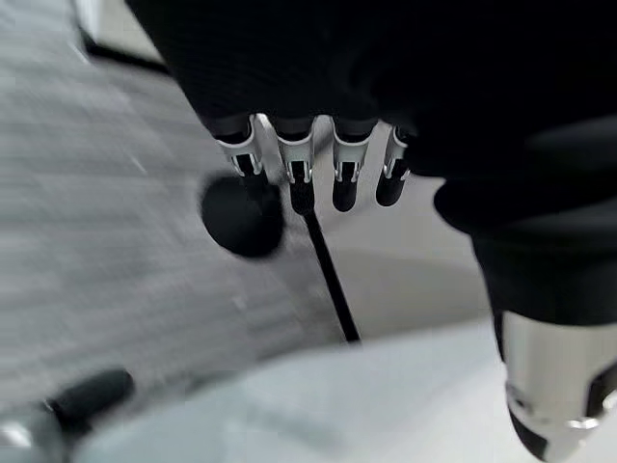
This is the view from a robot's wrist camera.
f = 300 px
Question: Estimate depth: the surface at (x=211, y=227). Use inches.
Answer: 31.9in.

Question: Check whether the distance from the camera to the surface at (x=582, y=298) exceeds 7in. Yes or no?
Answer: No.

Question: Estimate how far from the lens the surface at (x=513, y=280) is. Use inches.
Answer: 3.0in.

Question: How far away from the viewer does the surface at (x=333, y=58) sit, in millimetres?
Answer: 60mm.

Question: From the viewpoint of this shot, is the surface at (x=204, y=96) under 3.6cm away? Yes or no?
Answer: No.

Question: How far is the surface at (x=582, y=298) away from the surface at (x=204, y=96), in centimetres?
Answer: 10.1cm.

